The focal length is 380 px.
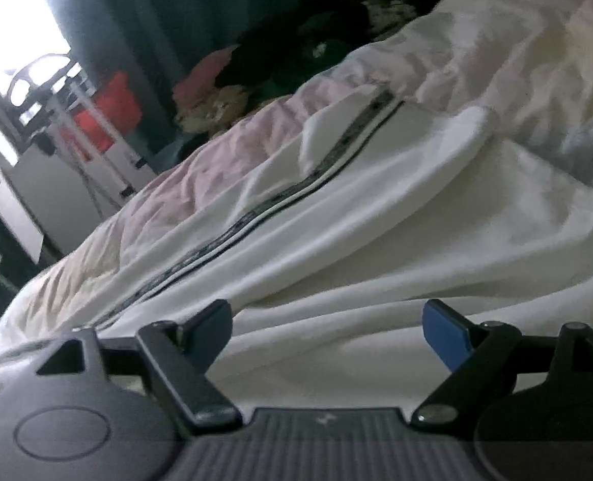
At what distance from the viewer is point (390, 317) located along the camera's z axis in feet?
0.87

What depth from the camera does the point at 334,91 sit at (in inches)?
21.80

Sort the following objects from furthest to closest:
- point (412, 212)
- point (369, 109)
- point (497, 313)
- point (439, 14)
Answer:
point (439, 14) → point (369, 109) → point (412, 212) → point (497, 313)

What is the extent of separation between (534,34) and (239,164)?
0.48 m

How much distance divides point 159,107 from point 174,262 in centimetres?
122.4

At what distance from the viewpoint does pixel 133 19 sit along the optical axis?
1.25 meters

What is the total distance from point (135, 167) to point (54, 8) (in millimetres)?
828

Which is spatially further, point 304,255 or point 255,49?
point 255,49

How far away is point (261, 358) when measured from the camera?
0.30 meters

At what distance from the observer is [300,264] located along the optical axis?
32.6cm

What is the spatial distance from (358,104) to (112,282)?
442 mm

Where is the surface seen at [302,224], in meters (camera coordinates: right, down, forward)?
(0.006, -0.017, 0.389)

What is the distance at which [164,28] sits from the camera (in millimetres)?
1311

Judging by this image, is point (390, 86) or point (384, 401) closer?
point (384, 401)

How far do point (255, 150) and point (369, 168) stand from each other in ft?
0.71

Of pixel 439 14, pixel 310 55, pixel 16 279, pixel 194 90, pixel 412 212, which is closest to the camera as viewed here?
pixel 412 212

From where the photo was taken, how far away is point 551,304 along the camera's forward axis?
0.611 feet

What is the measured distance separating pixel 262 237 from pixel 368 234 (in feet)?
0.47

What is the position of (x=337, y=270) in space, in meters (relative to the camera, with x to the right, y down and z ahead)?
(0.035, 0.026, 0.319)

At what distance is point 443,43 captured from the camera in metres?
0.50

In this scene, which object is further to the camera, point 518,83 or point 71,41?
point 71,41

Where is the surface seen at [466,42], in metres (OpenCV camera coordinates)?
(0.247, -0.293, 0.464)

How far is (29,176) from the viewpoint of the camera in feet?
5.13
